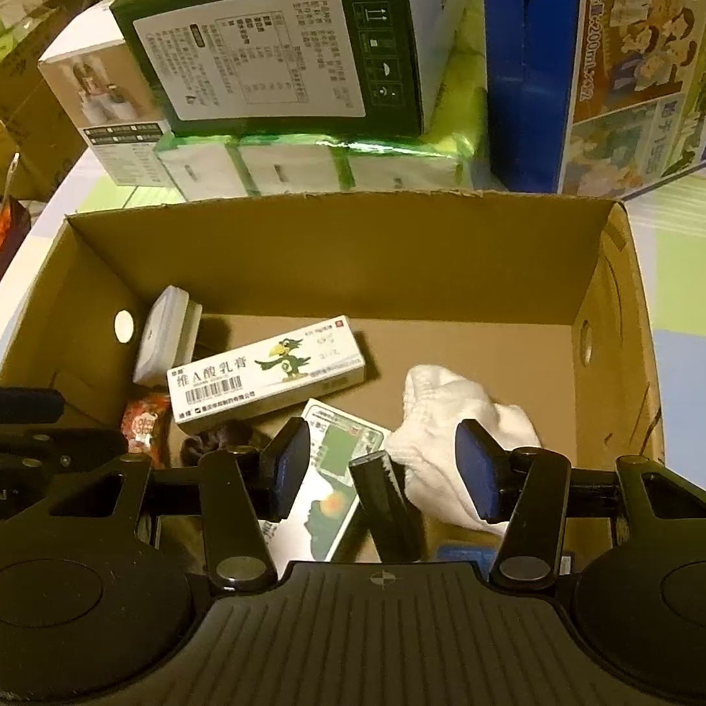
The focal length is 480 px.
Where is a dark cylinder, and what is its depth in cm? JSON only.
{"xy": [386, 505], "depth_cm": 25.0}
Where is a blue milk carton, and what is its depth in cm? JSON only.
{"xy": [629, 55], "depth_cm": 23.8}
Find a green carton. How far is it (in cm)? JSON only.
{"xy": [287, 40], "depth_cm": 24.8}
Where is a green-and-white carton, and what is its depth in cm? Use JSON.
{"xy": [332, 467], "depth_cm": 26.7}
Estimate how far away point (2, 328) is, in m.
0.403
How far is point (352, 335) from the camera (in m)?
0.312
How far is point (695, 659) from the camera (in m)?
0.035
